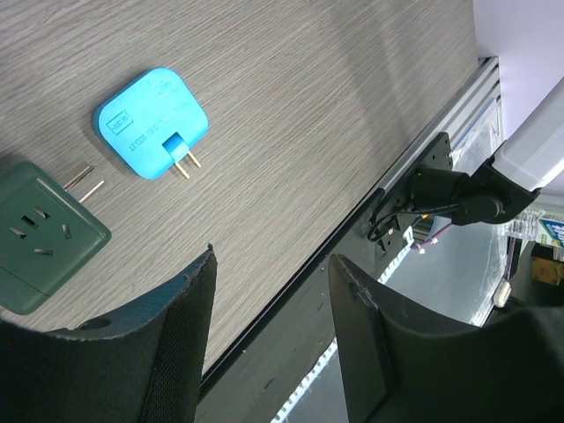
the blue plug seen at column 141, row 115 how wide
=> 6.5 cm
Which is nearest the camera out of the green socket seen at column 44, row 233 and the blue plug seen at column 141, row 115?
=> the green socket
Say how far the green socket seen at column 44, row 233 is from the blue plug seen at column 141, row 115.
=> 9.6 cm
